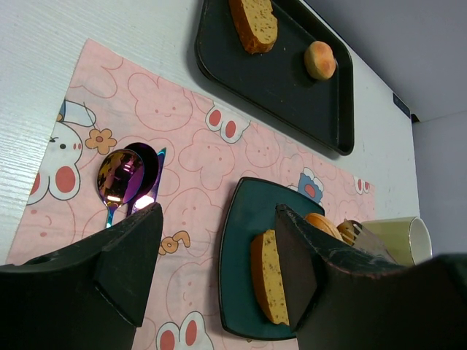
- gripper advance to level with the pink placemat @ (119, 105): 153 millimetres
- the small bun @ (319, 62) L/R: right
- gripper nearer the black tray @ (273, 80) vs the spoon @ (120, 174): the spoon
